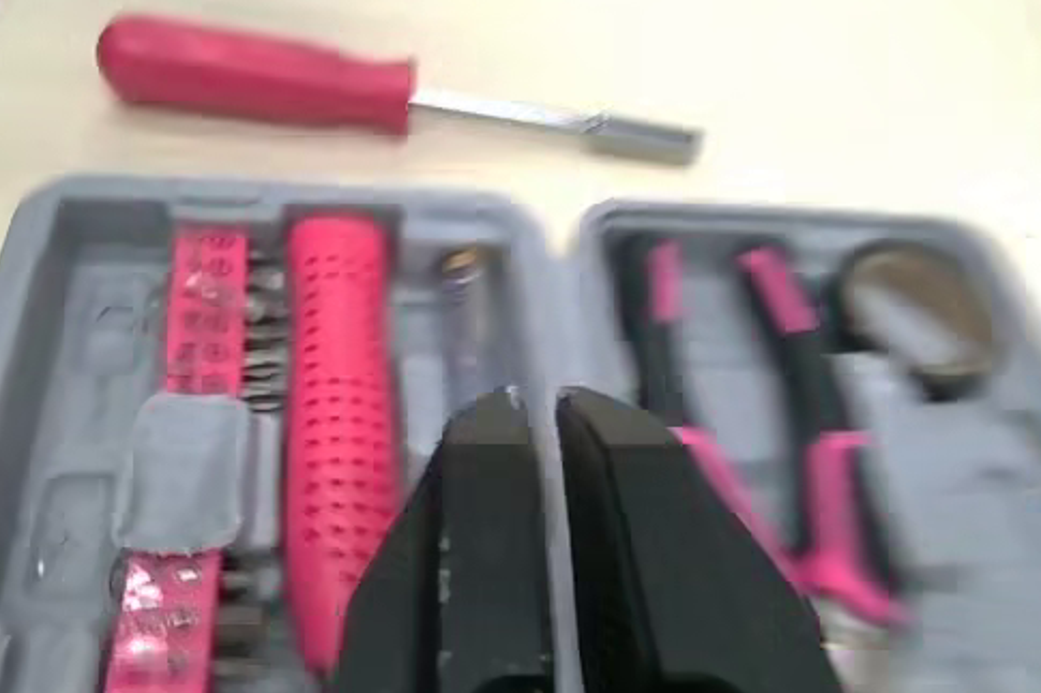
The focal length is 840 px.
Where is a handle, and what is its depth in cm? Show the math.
Location: (179, 63)
Endpoints: (98, 52), (408, 98)
Size in the image = √((408 - 98)² + (98 - 52)²) = 313 px
Real size ≈ 8.3 cm
Distance from the camera = focal length · real size / size in the image = 840 · 8.3 / 313 = 22.3 cm
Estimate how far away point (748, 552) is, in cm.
6.8
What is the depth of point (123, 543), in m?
0.146
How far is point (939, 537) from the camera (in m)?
0.182
